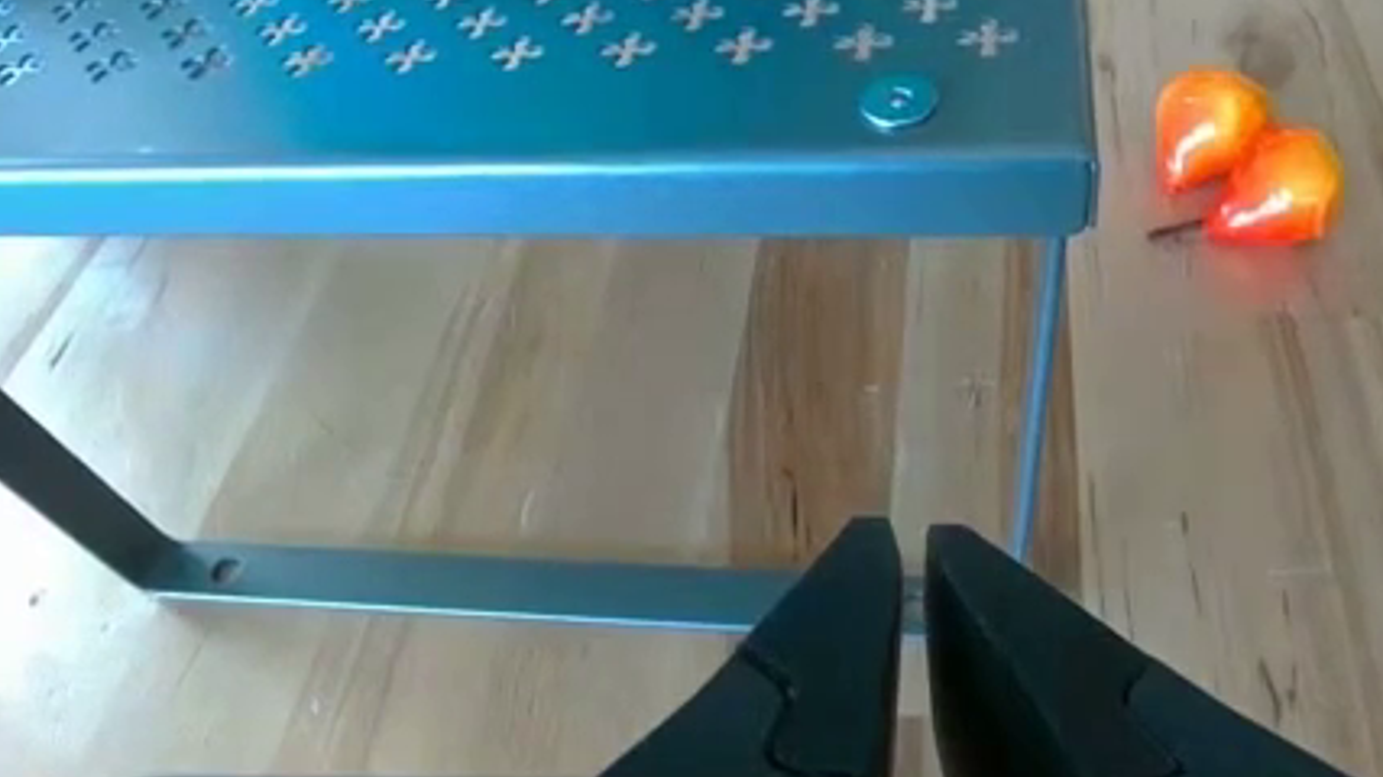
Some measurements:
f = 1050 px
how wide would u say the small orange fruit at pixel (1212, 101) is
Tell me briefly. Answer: Around 27mm, I'd say.
